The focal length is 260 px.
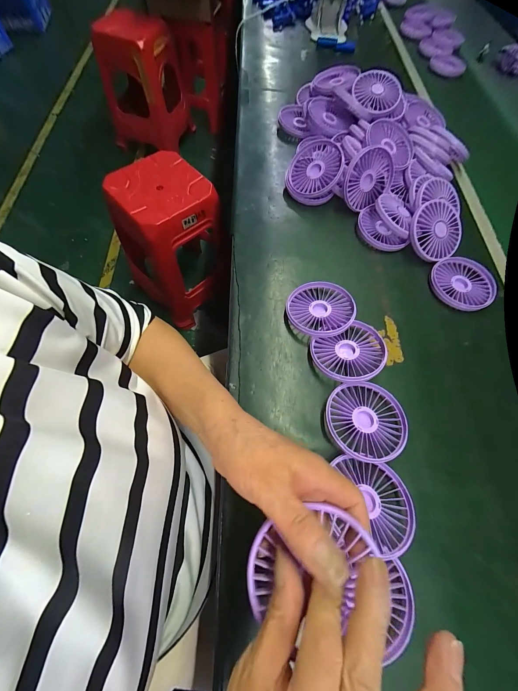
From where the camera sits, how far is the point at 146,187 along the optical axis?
0.765 m

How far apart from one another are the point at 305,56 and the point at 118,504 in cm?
108.5

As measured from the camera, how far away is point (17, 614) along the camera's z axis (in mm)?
120

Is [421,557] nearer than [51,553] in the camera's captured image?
No

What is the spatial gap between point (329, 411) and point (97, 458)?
223 millimetres

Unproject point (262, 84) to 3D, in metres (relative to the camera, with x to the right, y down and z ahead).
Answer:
(0.008, -0.609, 0.608)

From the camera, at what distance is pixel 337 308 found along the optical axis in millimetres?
349

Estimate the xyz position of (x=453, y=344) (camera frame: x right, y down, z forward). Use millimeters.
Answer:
(262, -1, 351)

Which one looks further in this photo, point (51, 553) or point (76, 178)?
point (76, 178)

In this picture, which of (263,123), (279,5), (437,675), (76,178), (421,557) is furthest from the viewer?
(76,178)

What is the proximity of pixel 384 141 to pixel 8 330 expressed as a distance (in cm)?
56.8

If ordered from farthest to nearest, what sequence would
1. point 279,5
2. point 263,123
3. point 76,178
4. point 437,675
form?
1. point 76,178
2. point 279,5
3. point 263,123
4. point 437,675

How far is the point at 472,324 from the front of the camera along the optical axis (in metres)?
0.361

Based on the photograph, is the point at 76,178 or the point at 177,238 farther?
the point at 76,178

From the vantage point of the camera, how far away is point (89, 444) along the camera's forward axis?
167 mm

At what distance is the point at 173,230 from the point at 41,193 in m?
1.213

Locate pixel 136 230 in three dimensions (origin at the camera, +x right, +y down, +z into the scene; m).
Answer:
(-0.370, -0.347, 0.789)

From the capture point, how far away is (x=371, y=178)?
419mm

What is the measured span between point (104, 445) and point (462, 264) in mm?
504

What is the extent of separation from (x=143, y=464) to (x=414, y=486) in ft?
0.898

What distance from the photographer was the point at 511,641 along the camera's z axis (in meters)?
0.226

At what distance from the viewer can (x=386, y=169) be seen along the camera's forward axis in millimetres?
424

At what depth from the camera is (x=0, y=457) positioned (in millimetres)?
128
